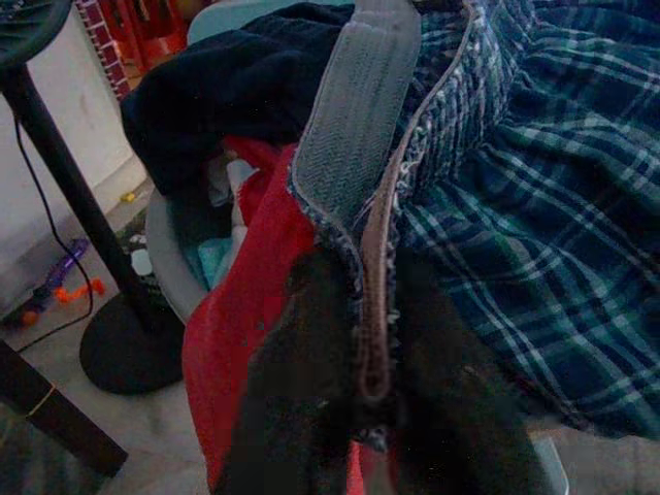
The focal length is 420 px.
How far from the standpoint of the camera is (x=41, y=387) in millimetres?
529

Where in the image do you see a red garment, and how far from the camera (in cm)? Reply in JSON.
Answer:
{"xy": [249, 310], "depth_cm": 13.2}

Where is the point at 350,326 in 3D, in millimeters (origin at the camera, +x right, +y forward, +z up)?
(3, 67, -13)

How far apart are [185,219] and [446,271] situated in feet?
0.566

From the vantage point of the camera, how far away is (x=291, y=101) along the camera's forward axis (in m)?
0.164

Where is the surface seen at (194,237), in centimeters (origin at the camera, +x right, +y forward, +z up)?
(-7.7, 23.3, 0.5)

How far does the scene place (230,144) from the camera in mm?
193

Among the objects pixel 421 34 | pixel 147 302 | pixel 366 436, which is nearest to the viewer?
pixel 366 436

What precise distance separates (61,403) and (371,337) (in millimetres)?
645

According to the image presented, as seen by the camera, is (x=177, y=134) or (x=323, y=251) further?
(x=177, y=134)

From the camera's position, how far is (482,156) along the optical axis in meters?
0.122

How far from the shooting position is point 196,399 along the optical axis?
155 millimetres

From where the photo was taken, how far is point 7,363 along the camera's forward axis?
0.484 meters

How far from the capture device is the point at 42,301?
0.932 m

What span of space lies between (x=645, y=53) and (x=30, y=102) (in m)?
0.650

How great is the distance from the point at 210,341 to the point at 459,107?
0.354ft

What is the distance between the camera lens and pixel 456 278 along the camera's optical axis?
0.330ft

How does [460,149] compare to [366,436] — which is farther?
[460,149]
